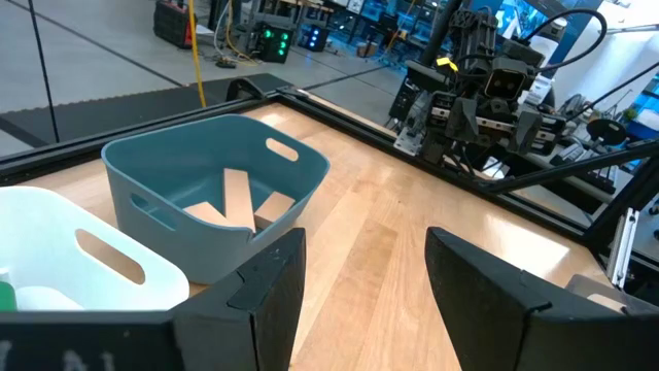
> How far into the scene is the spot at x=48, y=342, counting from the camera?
36mm
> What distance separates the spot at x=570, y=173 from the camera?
631mm
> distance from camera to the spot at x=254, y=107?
682mm
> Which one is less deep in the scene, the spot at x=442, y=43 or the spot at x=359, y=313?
the spot at x=359, y=313
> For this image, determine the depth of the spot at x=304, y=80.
4027mm
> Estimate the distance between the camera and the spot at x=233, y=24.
4250mm
